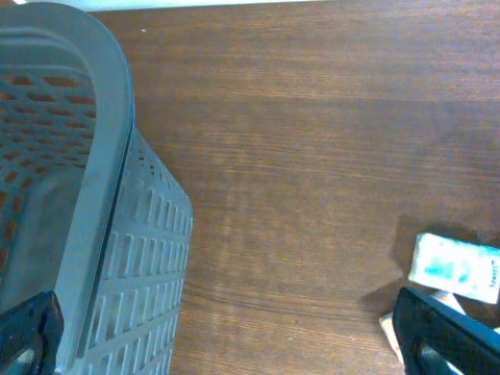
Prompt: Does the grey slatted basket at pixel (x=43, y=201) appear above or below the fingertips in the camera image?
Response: above

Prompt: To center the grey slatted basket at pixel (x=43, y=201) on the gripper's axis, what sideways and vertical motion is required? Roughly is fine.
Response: left: 10 inches, down: 6 inches

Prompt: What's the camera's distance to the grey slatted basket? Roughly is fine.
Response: 18 inches

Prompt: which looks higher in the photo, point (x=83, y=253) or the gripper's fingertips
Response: point (x=83, y=253)

